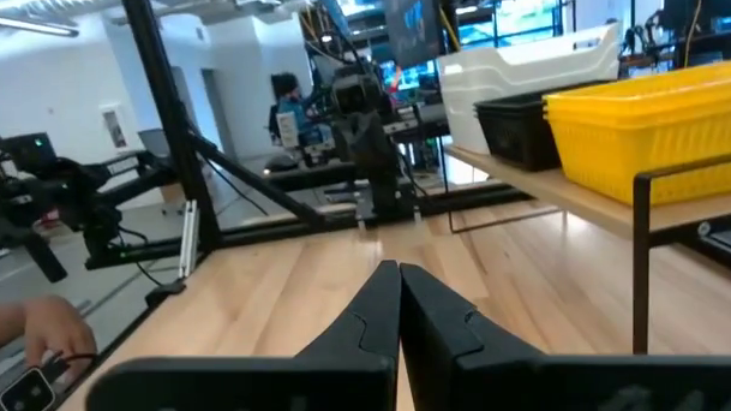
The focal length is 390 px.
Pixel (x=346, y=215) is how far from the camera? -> I'd say 76.1cm.
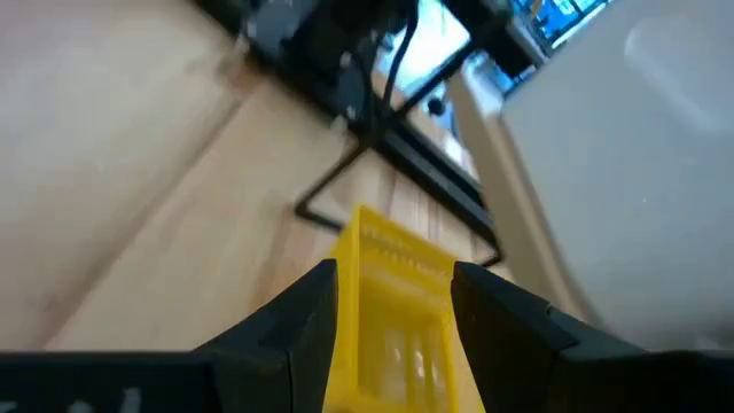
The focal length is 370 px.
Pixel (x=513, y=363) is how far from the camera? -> I'd say 7.3cm.
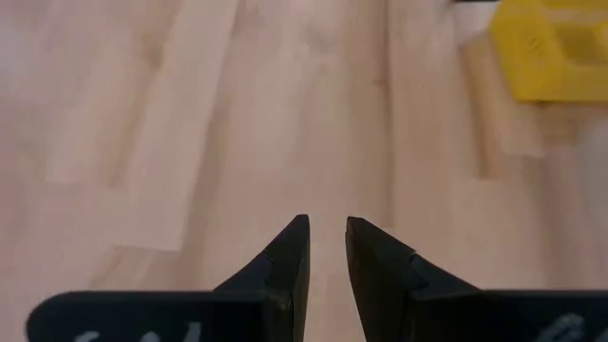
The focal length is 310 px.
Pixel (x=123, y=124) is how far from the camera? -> I'd say 21.3cm.
